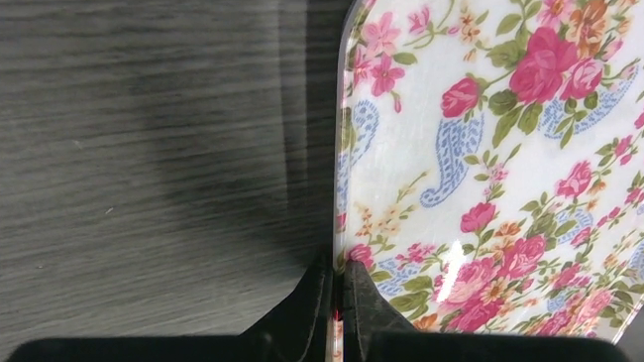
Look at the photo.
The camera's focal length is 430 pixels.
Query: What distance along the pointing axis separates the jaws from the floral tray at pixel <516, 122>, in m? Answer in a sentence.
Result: The axial distance from the jaws to the floral tray at pixel <516, 122> is 0.033m.
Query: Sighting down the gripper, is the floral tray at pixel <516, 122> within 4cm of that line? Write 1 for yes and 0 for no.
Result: 0
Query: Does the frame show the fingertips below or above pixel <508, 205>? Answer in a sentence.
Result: In the frame, the fingertips are below pixel <508, 205>.
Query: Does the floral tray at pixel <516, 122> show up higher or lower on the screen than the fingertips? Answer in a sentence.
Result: The floral tray at pixel <516, 122> is higher in the image.
